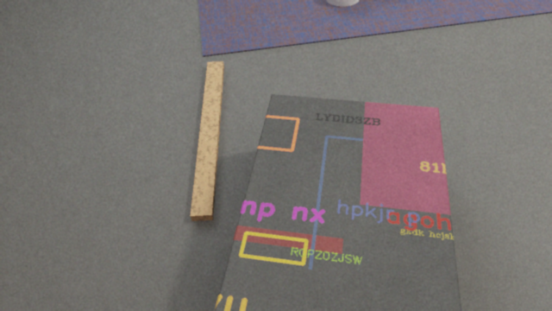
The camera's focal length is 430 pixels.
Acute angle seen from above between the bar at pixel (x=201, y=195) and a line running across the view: 88 degrees
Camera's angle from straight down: 41 degrees
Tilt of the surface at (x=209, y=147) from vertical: 90 degrees
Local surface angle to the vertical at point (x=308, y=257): 90 degrees
